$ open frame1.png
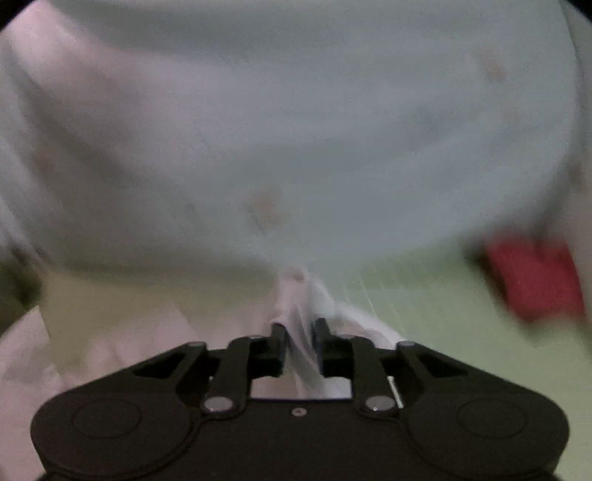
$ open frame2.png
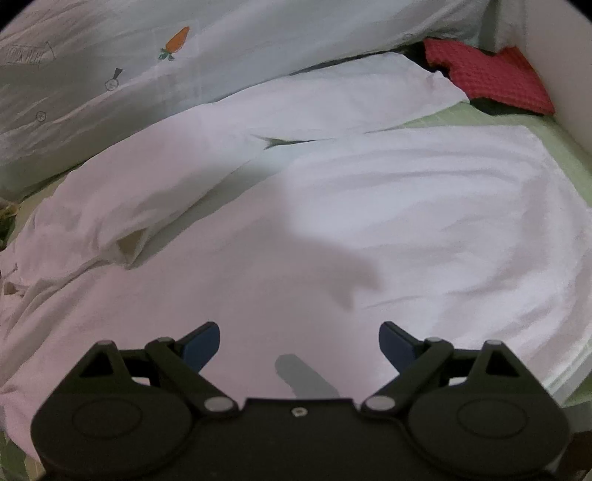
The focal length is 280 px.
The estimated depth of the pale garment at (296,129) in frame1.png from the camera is 35.2 centimeters.
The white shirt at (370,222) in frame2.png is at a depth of 24.6 centimeters.
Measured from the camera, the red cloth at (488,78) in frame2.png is 33.9 centimeters away.
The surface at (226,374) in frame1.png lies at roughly 6.8 centimeters from the camera.
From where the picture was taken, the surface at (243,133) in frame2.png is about 33.5 centimeters away.
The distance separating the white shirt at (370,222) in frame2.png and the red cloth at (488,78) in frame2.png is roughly 41.6 centimeters.
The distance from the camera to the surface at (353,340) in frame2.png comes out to 19.0 centimeters.
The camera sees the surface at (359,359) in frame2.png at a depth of 18.2 centimeters.
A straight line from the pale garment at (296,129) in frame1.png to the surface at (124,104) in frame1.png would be 27.1 centimeters long.
